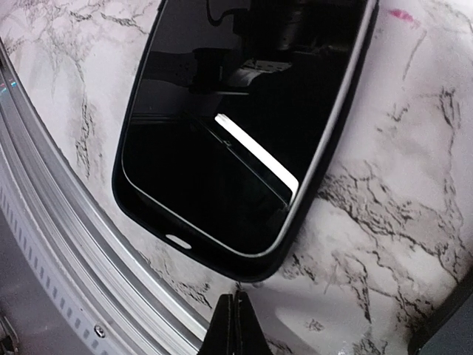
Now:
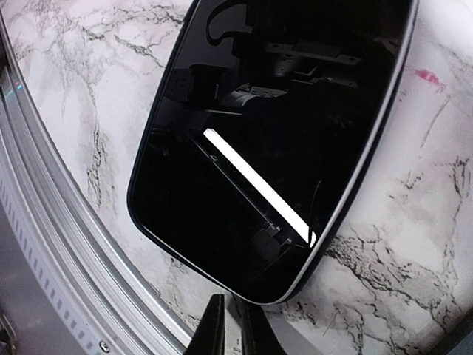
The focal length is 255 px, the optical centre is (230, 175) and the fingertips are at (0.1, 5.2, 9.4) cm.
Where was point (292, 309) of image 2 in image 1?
[288, 264]
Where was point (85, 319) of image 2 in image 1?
[79, 303]
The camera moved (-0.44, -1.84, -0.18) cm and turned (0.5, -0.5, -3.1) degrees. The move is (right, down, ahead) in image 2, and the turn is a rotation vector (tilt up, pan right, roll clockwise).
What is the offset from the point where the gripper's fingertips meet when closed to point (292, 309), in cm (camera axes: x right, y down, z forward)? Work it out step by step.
In image 1: (288, 264)
Lens distortion: too large to triangulate
Depth: about 8.8 cm
Right of the camera: about 2.4 cm
Down from the camera: about 5.2 cm
From the fingertips = (right, down, depth) - fingertips = (2.4, 5.2, 8.8) - (0.1, 5.2, 9.4) = (2.3, 0.0, -0.6) cm
Between the fingers? maybe
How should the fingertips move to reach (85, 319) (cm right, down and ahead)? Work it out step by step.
In image 1: (79, 303)
Lens distortion: too large to triangulate
Depth: about 14.6 cm
Right of the camera: about -10.7 cm
Down from the camera: about 10.5 cm
From the fingertips = (right, down, depth) - fingertips = (-10.7, 10.5, 14.6) - (0.1, 5.2, 9.4) = (-10.8, 5.3, 5.2) cm
Between the fingers? no
